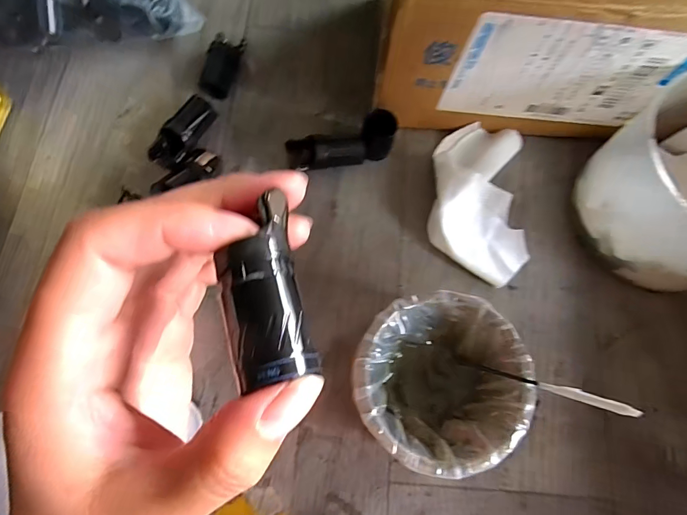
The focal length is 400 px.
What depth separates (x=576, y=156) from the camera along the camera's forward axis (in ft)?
0.939

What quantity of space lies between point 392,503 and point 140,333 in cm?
17.0

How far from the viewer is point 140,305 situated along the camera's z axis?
128mm

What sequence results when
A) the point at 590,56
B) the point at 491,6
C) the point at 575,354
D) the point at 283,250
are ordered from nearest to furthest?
the point at 283,250
the point at 491,6
the point at 590,56
the point at 575,354

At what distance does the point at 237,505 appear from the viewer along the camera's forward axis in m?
0.216

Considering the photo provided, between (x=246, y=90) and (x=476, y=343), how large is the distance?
23.4 cm

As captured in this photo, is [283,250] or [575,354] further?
[575,354]

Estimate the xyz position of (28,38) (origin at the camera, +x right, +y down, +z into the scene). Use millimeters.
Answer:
(-222, -154, 279)

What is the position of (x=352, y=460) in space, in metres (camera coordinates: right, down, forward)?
(0.005, 0.115, 0.224)

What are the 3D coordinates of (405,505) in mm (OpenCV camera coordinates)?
(34, 138, 219)

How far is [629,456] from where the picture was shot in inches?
9.06

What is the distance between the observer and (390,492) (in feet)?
0.726

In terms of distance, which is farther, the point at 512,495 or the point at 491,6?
the point at 512,495

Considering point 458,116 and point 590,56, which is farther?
point 458,116

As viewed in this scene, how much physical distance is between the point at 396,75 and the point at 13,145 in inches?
10.35

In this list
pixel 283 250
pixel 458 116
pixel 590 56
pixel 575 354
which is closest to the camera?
pixel 283 250

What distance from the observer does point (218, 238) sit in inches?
4.25

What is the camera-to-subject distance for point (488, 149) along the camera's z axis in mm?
275

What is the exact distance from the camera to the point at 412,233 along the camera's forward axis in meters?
0.264

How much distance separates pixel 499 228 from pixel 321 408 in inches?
6.41

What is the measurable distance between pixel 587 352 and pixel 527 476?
0.274 ft

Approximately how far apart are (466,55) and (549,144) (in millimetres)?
110

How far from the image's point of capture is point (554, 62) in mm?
221
